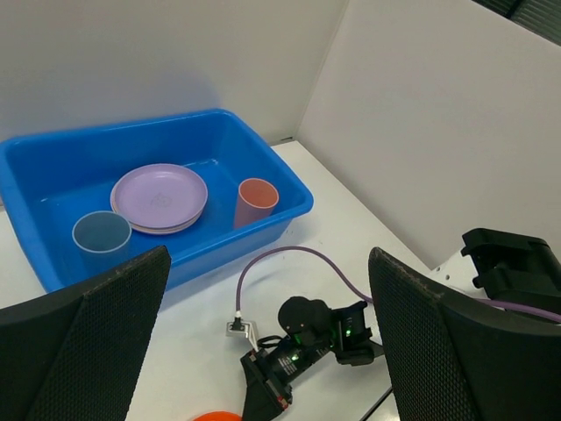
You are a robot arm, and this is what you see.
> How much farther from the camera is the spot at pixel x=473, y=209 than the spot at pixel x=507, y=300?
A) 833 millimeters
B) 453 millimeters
B
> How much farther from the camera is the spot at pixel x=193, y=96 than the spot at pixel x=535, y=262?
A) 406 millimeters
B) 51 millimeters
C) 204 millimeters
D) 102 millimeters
A
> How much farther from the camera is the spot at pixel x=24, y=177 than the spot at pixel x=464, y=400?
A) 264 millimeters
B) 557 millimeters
B
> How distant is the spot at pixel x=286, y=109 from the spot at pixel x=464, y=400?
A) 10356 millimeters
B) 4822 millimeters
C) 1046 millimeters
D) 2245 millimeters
C
